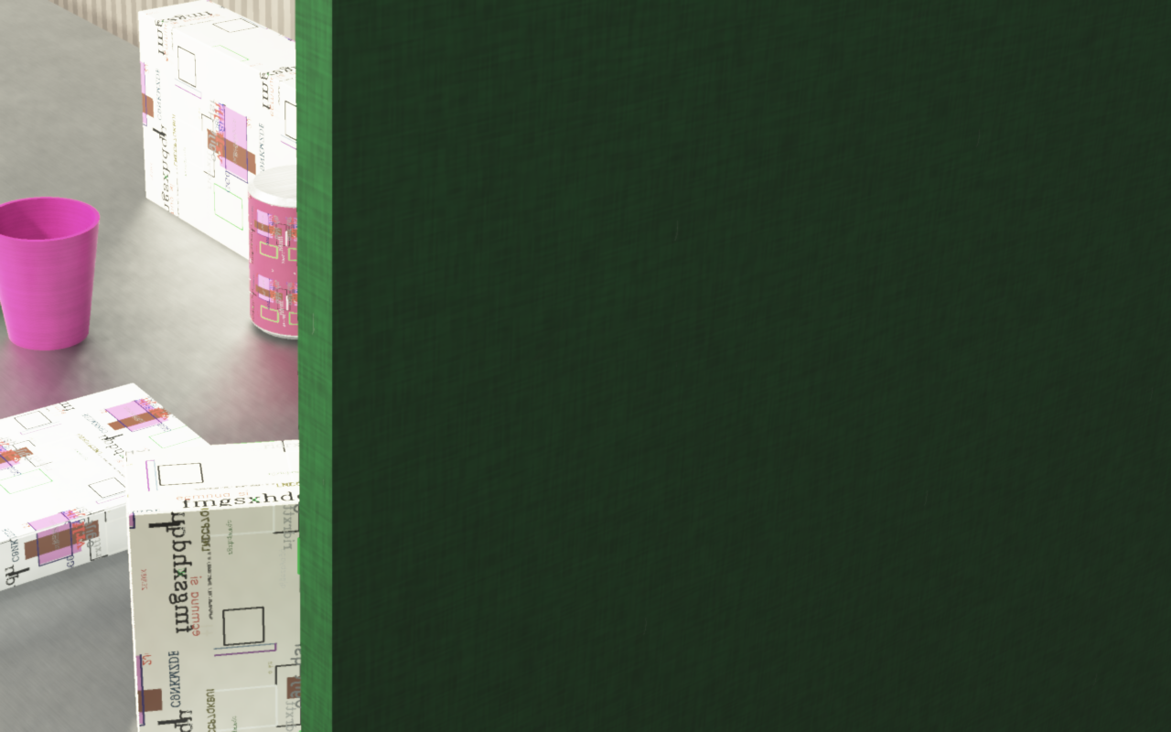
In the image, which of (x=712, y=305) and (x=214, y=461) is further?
(x=214, y=461)

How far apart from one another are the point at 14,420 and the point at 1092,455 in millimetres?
675

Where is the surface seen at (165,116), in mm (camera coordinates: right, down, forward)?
(-337, -200, 1694)

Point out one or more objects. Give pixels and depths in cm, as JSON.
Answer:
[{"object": "box", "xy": [215, 586], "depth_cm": 102.8}]

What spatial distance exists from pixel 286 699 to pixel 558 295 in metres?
0.388

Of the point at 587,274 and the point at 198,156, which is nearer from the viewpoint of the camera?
the point at 587,274

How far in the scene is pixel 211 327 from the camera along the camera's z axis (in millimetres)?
1545

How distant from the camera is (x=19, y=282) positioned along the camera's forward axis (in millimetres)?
1466

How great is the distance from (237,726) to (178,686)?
4.0 cm

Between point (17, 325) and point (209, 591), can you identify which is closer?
point (209, 591)

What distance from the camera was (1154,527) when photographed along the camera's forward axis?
114.4 centimetres

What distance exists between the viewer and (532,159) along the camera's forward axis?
28.65 inches

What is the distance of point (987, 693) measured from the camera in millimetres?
1089

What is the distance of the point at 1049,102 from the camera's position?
3.034 ft

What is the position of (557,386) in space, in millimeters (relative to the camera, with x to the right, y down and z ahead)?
(-10, 8, 780)

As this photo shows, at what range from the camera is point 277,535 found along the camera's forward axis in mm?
1023

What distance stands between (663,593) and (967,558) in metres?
0.217

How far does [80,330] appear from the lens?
1506mm
